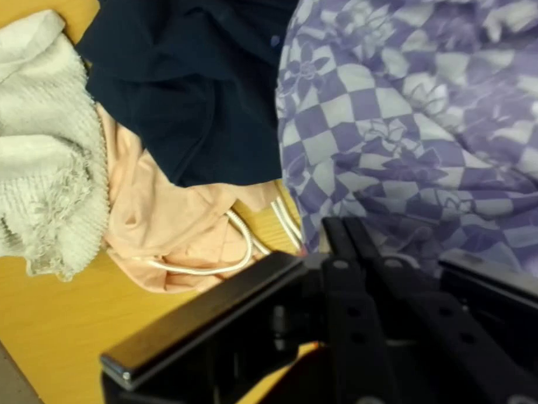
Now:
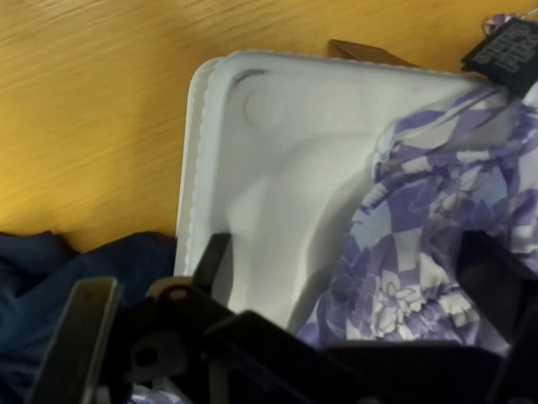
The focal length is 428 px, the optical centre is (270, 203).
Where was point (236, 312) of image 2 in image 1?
on the gripper
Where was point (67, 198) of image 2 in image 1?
out of view
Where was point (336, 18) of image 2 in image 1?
out of view
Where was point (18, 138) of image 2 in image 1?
out of view
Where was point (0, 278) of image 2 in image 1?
out of view
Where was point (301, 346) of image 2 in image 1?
on the gripper
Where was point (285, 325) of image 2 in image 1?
on the gripper
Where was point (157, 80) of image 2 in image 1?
out of view
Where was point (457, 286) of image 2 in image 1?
on the gripper
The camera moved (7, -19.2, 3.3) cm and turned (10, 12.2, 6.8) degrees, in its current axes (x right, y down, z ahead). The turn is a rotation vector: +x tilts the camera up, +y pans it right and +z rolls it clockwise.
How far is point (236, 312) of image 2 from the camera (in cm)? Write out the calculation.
Match in image 1: it moves with the camera, so can't triangulate
Estimated depth ~ 10.7 cm
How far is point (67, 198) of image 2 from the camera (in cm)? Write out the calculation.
Match in image 1: out of view, so can't triangulate
Estimated depth ~ 30.3 cm
